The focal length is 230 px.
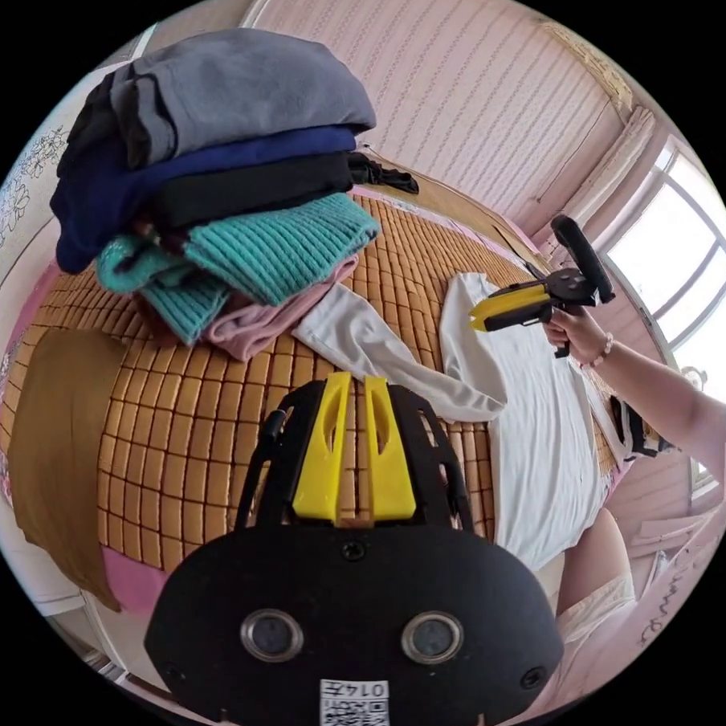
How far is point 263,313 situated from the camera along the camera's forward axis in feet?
0.811

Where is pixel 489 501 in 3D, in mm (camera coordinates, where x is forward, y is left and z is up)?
(230, -163, -175)

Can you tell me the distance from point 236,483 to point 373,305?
0.279 m

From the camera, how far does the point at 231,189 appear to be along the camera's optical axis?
0.112m

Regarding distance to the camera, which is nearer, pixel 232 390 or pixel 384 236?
pixel 232 390

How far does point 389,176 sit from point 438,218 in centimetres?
29.1

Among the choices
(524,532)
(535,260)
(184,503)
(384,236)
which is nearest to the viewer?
(184,503)

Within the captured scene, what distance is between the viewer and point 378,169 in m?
0.700

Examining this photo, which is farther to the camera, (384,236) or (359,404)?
(384,236)

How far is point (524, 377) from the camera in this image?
14.77 inches

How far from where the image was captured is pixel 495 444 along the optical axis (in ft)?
0.872

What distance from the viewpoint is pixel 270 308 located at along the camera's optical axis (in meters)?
0.254

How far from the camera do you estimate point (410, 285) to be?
1.261 feet

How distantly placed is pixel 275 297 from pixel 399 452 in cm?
15.5

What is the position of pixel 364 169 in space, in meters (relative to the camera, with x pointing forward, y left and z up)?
(0.621, -0.005, 0.671)

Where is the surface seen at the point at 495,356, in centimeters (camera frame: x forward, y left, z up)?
(36.7, -23.8, 1.3)

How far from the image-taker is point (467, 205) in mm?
1038

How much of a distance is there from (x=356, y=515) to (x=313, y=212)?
282mm

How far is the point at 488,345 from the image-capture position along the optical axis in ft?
1.221

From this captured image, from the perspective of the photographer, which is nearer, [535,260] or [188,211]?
[188,211]

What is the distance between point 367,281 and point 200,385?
0.280 metres

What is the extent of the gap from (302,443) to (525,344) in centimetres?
53.6

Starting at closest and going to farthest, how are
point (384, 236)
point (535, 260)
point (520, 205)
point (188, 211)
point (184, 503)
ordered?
point (188, 211), point (184, 503), point (384, 236), point (535, 260), point (520, 205)
